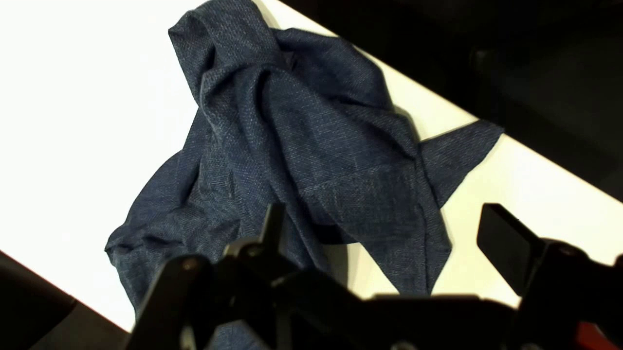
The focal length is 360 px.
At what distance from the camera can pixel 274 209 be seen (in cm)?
15.0

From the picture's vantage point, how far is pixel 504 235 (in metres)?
0.137

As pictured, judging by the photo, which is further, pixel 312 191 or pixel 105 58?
pixel 105 58

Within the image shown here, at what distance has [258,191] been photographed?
455 millimetres

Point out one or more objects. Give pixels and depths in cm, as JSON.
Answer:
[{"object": "cloth", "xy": [340, 136], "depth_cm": 44.5}]

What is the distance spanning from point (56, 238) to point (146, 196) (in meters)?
0.280

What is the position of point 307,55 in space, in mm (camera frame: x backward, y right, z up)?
(-511, -9, 173)

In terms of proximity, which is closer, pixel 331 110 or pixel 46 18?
pixel 331 110

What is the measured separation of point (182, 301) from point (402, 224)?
17.87 inches

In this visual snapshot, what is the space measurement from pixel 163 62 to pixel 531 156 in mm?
555

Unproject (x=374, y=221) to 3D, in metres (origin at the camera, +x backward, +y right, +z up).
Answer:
(-0.500, 0.085, -0.064)

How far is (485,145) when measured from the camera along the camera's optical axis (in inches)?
18.91

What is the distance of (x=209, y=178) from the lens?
0.549m

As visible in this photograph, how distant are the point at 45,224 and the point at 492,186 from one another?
83.7cm

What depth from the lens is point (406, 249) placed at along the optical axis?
558 millimetres

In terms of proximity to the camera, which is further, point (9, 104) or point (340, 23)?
point (340, 23)

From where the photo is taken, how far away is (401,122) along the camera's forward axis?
0.477 m

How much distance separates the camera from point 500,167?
0.499m
